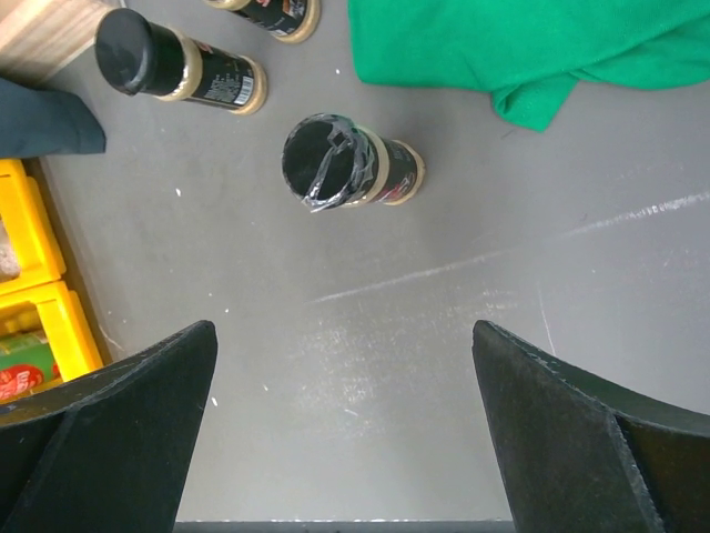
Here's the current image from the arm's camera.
Input: Figure out the length of the taped black-capped jar at (149, 58).
Output: 10.8 cm or so.
Input: With the gripper opened to 2 cm, will the taped black-capped jar at (149, 58) fit between the fingers? Write 1 for yes and 0 for no.
Output: 0
Input: Could you work out the distance between the taped black-capped jar at (149, 58) and the green cloth at (518, 50)?
Output: Looks like 19.1 cm.
